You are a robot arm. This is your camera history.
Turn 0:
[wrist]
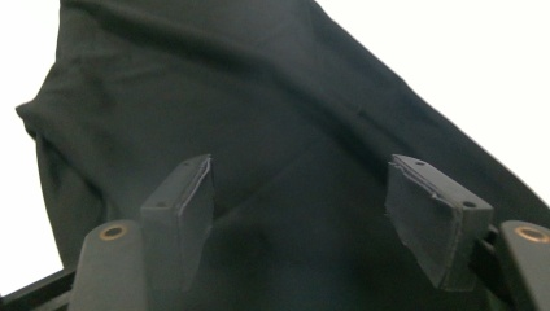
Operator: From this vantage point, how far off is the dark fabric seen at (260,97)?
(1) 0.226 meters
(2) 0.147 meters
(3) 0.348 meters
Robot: (1)
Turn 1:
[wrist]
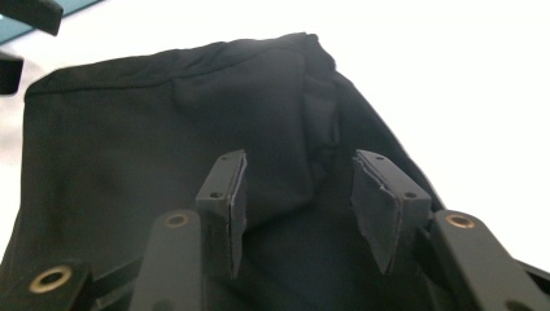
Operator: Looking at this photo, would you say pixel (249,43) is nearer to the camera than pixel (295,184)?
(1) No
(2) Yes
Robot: (1)
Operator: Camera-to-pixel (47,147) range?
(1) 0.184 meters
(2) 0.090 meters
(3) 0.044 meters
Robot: (1)
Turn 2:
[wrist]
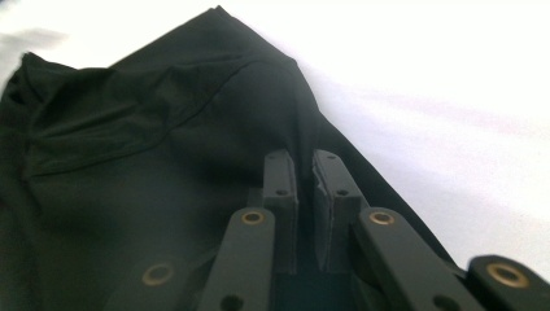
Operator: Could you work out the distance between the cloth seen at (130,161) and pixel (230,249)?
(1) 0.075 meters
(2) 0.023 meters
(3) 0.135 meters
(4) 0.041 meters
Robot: (3)
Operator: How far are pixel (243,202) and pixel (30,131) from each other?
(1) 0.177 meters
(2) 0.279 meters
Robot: (1)
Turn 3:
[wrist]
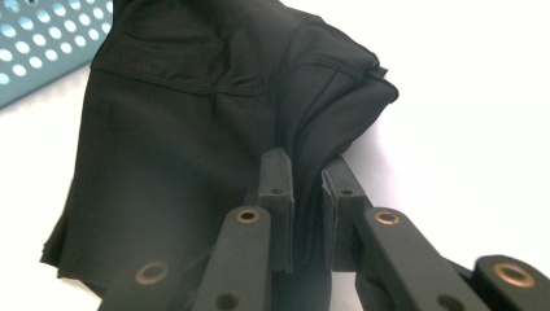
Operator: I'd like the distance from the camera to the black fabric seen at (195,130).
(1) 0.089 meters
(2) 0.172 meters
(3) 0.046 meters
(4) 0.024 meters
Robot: (2)
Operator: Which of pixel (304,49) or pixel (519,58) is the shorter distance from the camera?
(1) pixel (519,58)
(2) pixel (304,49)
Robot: (2)
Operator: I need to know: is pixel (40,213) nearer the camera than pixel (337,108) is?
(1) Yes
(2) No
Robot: (2)
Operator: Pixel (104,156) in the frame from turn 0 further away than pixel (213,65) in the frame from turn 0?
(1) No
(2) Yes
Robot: (1)
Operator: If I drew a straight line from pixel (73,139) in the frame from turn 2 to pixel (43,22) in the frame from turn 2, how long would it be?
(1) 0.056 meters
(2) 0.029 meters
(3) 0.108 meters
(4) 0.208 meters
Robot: (4)
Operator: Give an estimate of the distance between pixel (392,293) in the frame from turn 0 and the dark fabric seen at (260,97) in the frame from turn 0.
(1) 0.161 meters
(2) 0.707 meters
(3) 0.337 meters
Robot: (1)
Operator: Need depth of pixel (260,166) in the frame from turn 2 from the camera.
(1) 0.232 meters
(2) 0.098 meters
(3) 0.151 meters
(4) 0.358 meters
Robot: (3)
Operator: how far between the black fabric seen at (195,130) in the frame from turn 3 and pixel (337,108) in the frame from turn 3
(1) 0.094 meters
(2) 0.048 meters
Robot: (1)
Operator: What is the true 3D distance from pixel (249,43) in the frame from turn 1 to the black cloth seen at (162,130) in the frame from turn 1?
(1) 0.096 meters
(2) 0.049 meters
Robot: (1)
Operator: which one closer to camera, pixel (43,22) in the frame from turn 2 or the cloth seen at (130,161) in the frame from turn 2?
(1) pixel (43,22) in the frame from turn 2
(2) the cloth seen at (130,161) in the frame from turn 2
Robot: (2)
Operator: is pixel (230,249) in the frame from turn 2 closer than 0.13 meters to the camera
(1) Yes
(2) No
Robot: (1)
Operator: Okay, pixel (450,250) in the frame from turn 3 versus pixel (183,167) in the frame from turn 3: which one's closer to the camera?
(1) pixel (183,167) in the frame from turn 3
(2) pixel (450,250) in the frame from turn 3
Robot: (2)
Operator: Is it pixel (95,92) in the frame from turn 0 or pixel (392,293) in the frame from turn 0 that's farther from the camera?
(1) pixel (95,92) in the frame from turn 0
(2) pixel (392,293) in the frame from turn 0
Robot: (1)
